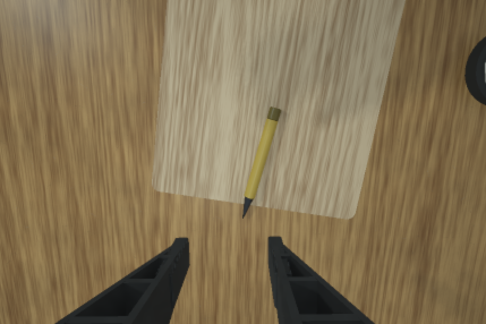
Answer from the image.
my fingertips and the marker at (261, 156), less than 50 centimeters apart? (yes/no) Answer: yes
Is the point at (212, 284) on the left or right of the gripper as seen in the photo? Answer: Left, that's it.
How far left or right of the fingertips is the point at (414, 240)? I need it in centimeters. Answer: 23.4 centimeters to the right, more or less.
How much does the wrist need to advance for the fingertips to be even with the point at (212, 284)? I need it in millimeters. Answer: The point at (212, 284) is 230 millimeters ahead.
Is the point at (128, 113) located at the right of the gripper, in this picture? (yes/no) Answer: no
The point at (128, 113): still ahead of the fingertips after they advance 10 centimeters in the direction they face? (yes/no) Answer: yes
